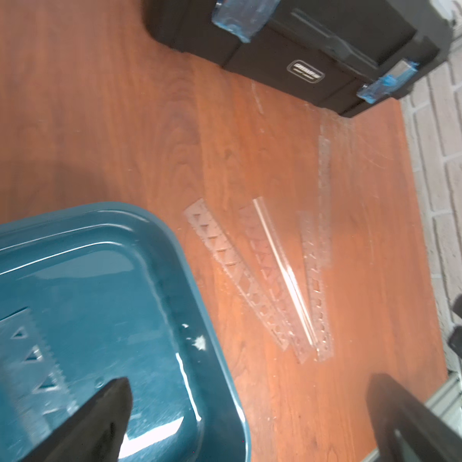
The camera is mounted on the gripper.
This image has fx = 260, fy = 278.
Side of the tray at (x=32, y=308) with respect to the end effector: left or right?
Confirmed: left.
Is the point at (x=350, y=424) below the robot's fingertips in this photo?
Yes.
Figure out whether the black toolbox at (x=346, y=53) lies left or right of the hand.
Right for the black toolbox at (x=346, y=53).
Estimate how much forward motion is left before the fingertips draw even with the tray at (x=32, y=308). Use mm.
90 millimeters or so.
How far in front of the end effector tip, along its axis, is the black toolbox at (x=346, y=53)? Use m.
0.320 meters forward.
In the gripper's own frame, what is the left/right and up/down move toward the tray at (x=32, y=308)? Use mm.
The gripper should go 166 millimeters left and 46 millimeters down.
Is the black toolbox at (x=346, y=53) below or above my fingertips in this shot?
The black toolbox at (x=346, y=53) appears above the fingertips in the shot.
